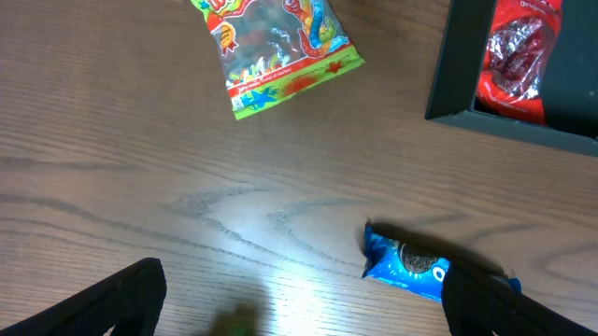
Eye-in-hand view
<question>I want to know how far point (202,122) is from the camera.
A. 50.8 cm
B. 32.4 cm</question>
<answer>B. 32.4 cm</answer>
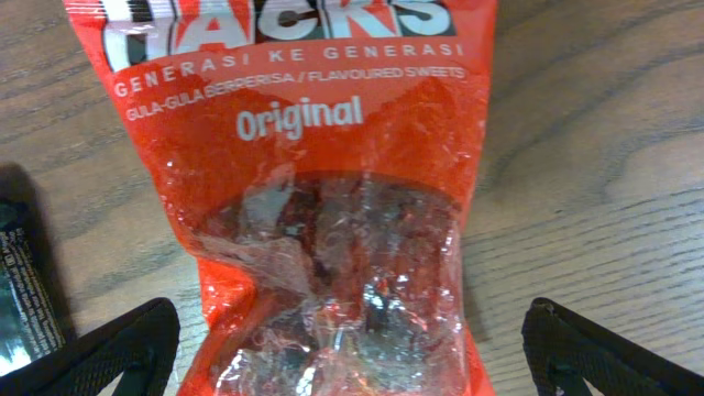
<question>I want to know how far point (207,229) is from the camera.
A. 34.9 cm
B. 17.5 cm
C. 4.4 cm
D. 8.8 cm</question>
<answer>D. 8.8 cm</answer>
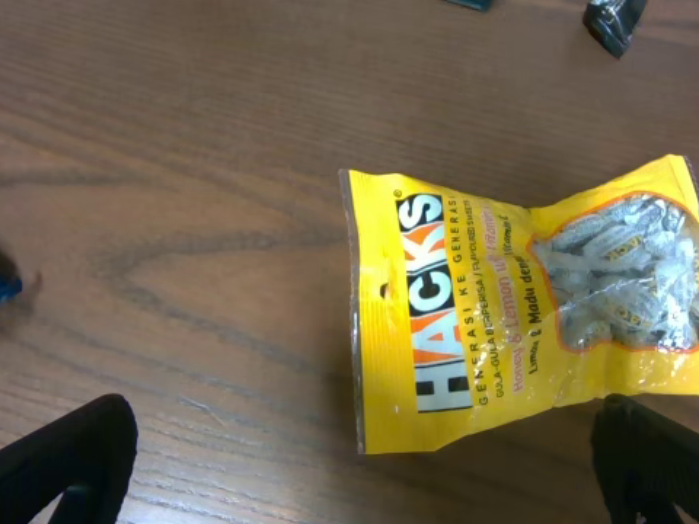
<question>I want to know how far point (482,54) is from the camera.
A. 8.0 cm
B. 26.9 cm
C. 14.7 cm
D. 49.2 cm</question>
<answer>B. 26.9 cm</answer>
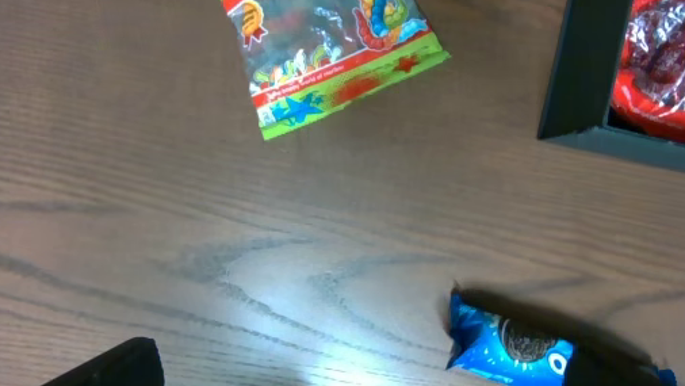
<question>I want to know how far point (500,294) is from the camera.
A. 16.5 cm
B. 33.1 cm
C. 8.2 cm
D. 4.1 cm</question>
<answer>B. 33.1 cm</answer>
